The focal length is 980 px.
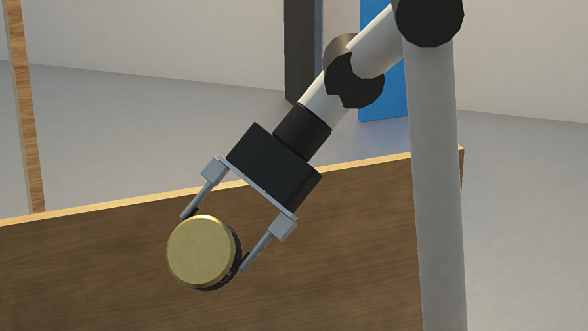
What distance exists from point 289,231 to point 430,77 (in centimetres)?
24.1

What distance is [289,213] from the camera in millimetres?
1111

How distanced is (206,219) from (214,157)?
7.7 centimetres

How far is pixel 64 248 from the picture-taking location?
1274 millimetres

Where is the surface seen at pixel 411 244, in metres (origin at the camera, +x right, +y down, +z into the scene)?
(0.178, 0.120, 1.482)

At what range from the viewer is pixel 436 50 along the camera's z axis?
1.02m

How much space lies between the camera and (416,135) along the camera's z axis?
1.06m

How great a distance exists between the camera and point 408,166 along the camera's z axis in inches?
56.09

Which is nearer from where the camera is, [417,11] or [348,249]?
[417,11]

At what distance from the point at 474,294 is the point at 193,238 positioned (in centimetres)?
192.0

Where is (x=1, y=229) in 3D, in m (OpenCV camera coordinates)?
(-0.368, 0.081, 1.232)

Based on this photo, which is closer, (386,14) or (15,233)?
(386,14)

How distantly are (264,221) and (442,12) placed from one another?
0.49 m

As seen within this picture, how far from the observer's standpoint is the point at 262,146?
3.712ft

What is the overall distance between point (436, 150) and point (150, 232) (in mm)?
440

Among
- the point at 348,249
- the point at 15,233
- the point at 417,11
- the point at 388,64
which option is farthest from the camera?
the point at 348,249

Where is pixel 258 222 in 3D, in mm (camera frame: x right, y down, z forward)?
(-49, 80, 1367)

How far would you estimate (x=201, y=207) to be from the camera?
132.5cm

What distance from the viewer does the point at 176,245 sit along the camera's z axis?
1130 mm

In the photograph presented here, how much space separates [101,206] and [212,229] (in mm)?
223

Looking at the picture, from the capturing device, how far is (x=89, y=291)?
131.1 centimetres

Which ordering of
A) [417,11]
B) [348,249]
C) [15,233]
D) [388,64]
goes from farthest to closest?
[348,249] > [15,233] > [388,64] > [417,11]

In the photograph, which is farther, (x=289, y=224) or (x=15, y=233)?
(x=15, y=233)
